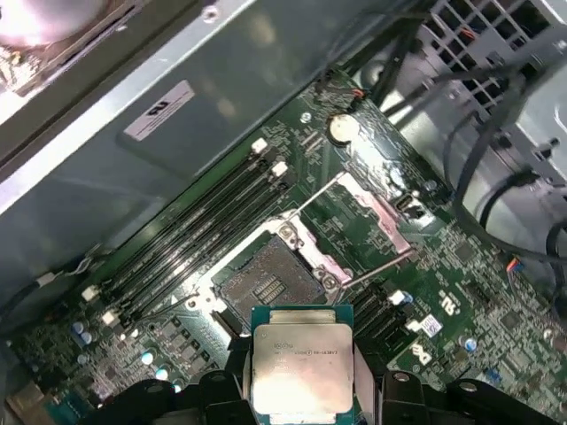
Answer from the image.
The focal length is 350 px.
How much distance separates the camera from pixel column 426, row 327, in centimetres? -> Somewhere near 24.8 cm.
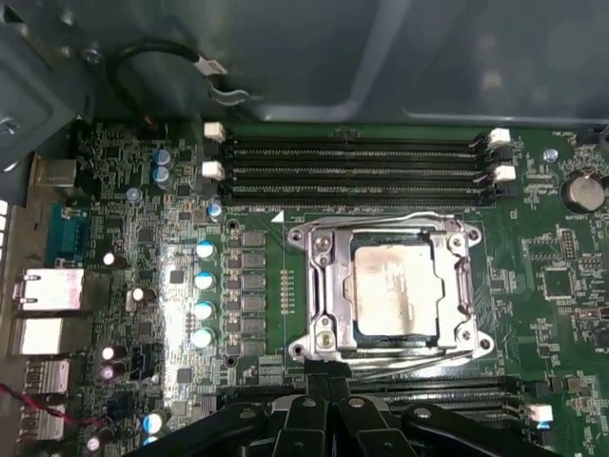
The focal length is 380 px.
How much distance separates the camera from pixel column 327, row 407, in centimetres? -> Somewhere near 11.0 cm.
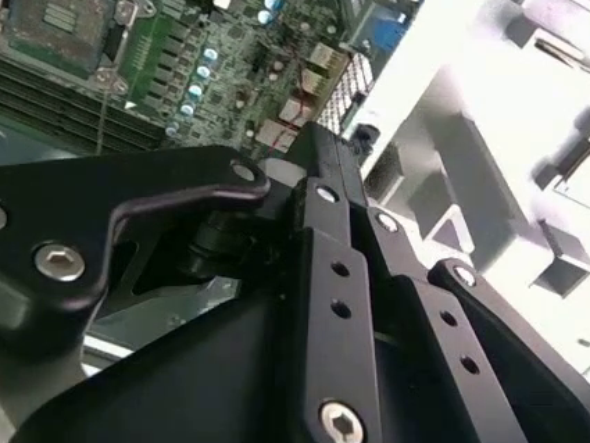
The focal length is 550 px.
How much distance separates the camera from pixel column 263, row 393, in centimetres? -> Somewhere near 7.5 cm.
